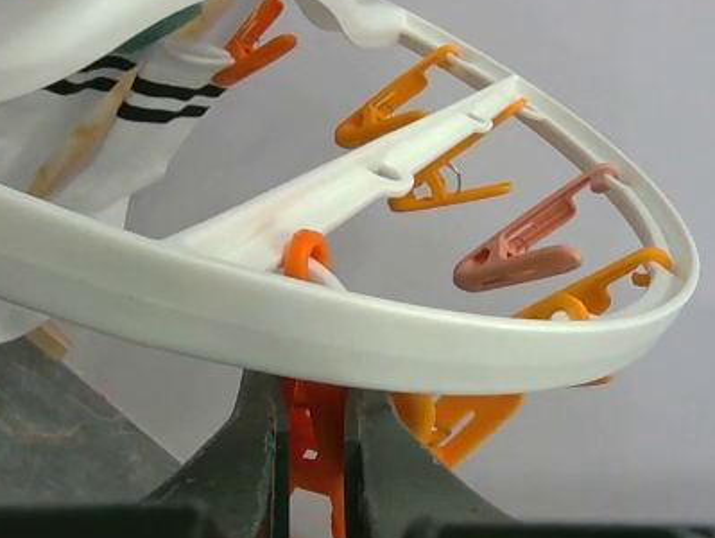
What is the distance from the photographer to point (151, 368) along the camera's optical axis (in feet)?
2.47

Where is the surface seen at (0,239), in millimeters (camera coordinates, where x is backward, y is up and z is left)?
(-91, 4, 47)

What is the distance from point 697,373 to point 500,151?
12.14 inches

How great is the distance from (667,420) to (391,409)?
2.326 feet

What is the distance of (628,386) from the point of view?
28.38 inches

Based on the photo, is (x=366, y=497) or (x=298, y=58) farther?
(x=298, y=58)

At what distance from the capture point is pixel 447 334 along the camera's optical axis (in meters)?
0.12

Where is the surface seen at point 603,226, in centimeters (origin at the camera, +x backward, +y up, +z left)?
(-61.5, 3.6, -21.1)

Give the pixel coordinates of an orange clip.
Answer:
(319, 431)

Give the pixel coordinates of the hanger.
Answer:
(289,318)

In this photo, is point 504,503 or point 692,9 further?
point 504,503

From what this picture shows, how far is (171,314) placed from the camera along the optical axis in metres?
0.10

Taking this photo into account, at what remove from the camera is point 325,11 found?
27.0 centimetres

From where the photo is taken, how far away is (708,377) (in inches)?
27.94

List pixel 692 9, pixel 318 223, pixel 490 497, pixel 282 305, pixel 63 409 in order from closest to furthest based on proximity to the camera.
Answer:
pixel 282 305 < pixel 318 223 < pixel 692 9 < pixel 63 409 < pixel 490 497

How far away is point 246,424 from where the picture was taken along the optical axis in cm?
10.5

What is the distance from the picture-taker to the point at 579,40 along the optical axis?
1.936ft

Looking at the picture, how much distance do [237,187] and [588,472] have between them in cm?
48.5

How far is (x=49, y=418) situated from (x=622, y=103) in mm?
615
